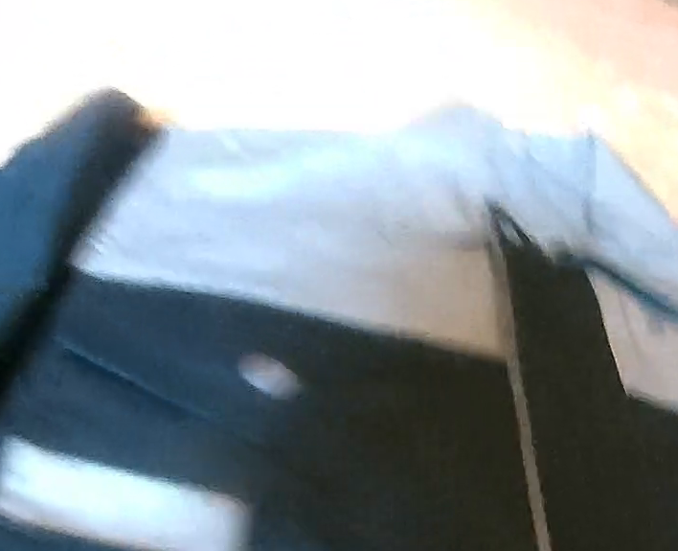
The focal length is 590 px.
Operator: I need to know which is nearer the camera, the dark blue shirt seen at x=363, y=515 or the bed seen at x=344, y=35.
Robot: the dark blue shirt
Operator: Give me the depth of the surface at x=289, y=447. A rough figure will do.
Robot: approximately 19 centimeters
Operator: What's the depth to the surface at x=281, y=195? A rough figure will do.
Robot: approximately 31 centimeters
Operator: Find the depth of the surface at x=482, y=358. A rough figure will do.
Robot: approximately 24 centimeters
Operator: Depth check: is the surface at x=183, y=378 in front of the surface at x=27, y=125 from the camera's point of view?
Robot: yes
